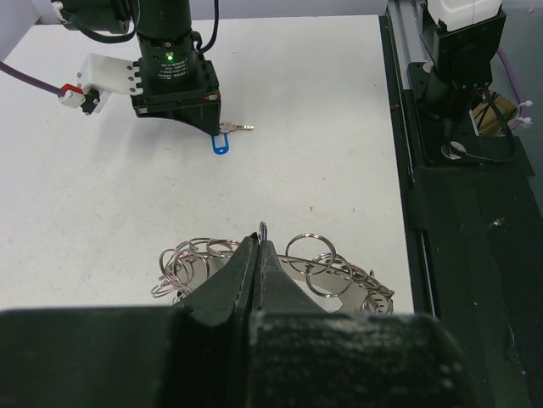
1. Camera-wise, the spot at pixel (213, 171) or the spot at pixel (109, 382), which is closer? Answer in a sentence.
It's the spot at pixel (109, 382).
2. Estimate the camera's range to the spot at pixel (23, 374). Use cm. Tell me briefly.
3.0 cm or so.
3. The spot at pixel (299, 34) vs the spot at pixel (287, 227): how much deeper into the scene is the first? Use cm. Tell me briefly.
Just about 19.9 cm.
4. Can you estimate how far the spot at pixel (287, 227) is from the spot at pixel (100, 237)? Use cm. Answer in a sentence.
It's about 23.0 cm.
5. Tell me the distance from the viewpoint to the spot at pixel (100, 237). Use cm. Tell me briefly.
Roughly 40.9 cm from the viewpoint.
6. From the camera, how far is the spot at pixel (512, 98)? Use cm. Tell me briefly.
Around 48.0 cm.
